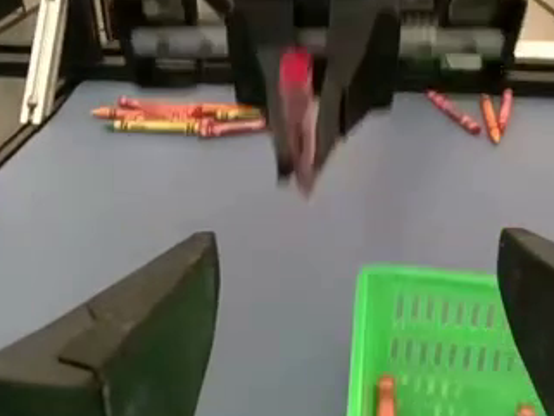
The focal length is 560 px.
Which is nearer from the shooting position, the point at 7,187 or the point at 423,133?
the point at 7,187

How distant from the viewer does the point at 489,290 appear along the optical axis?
25.6 centimetres

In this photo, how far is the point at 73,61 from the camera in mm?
585

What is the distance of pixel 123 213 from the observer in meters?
0.401

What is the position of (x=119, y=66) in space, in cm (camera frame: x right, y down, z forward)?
(-16.6, -15.1, 59.5)

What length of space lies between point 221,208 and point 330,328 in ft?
0.442

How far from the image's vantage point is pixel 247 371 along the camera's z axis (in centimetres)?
28.8

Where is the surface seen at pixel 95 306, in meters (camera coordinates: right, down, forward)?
(-0.024, 0.013, 0.077)

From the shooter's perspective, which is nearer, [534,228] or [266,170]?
[534,228]

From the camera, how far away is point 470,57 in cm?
25.2

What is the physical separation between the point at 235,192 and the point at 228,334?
140 mm

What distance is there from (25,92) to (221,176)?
26.7cm

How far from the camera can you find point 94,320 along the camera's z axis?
0.073 m

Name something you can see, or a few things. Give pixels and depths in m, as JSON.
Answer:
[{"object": "tray", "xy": [447, 361], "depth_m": 0.275}]

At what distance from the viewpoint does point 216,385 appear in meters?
0.282

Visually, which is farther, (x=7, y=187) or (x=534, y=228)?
(x=7, y=187)

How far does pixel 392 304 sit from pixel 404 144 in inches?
9.77

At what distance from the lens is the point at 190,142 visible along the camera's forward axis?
48.9cm
